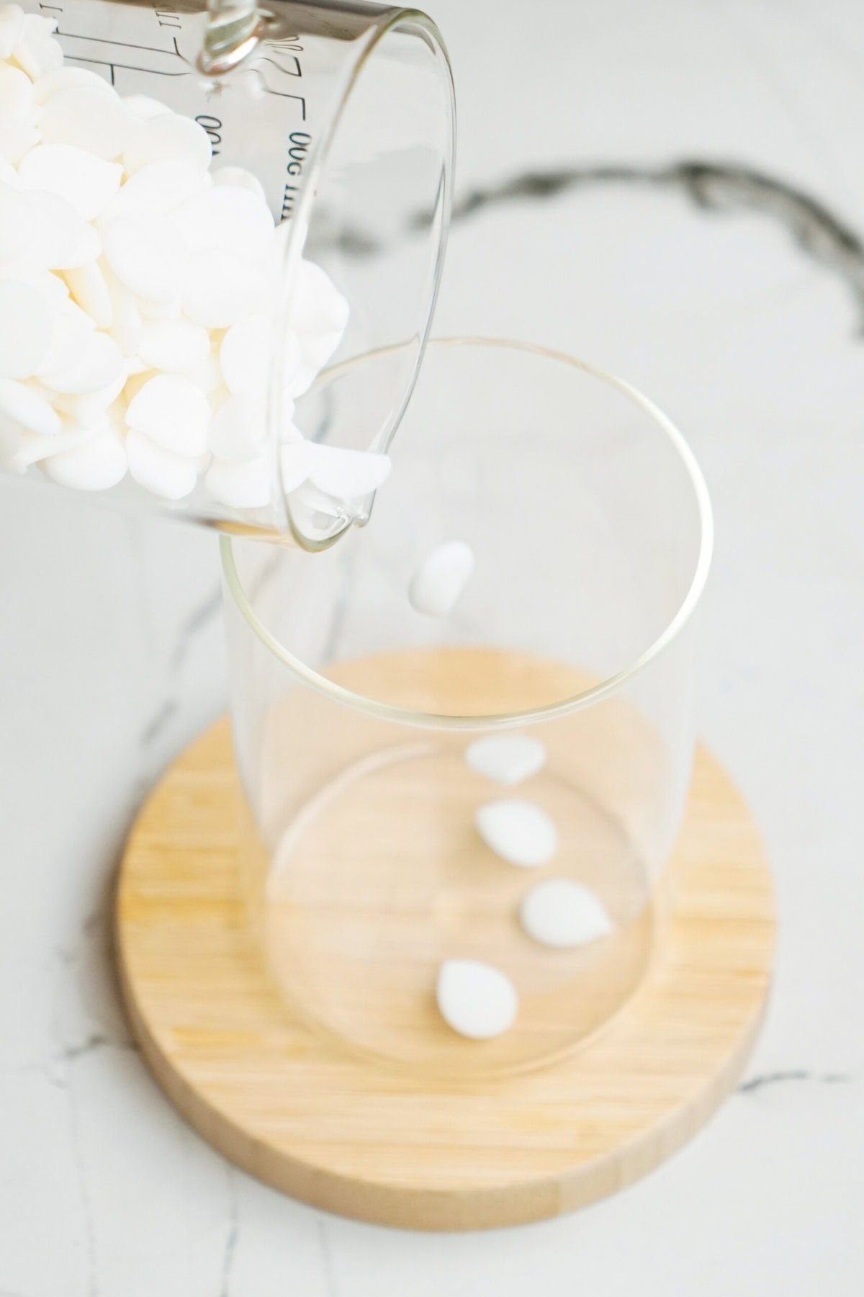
The glass container rim located at (550, 707) is how far from the camera? Tell me briefly. It's roughly 0.377 m from the lens.
The round wooden coaster is how far from the camera? Tell me briefly. It's roughly 0.408 m from the lens.
The spot at pixel (649, 1014) is how far from the camera? Tell me briefly. It's roughly 0.422 m from the lens.
The spot at pixel (399, 974) is how far from the camera? Tell me briefly. It's roughly 0.428 m from the lens.
The spot at pixel (221, 972) is how far from the camera? Tell me briefly. It's roughly 0.429 m from the lens.
The spot at pixel (473, 1085) is how far from the camera? Tell me briefly. It's roughly 0.413 m from the lens.
